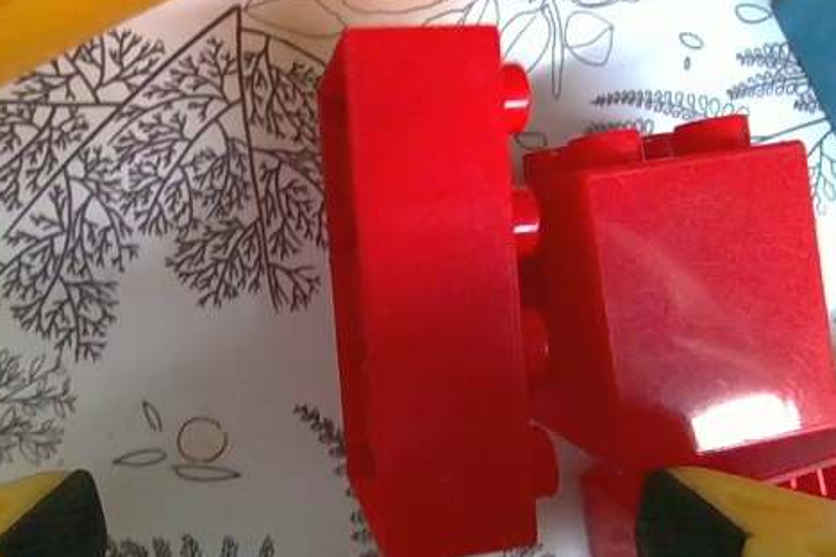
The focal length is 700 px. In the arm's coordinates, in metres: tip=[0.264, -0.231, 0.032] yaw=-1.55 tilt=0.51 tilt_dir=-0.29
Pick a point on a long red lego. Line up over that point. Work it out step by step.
Long red lego: at (431, 354)
Where the gripper would land: (369, 501)
Error right in the image: about 0.005 m
Error up in the image: about 0.022 m
Image right, in the arm's axes = (cos(yaw), sin(yaw)) = (cos(-1.55), sin(-1.55)) = (0.021, -1.000)
Image up, in the arm's axes = (-sin(yaw), cos(yaw)) = (1.000, 0.021)
Move = error right * image right + error up * image up = 0.005 * (0.021, -1.000) + 0.022 * (1.000, 0.021) = (0.022, -0.005) m
Goal = tip + move = (0.264, -0.231) + (0.022, -0.005) = (0.286, -0.236) m
Distance to move = sqrt(0.022^2 + (-0.005)^2) = 0.023 m
Lined up to begin with (within 0.02 m)? 0.023 >= 0.02, so no
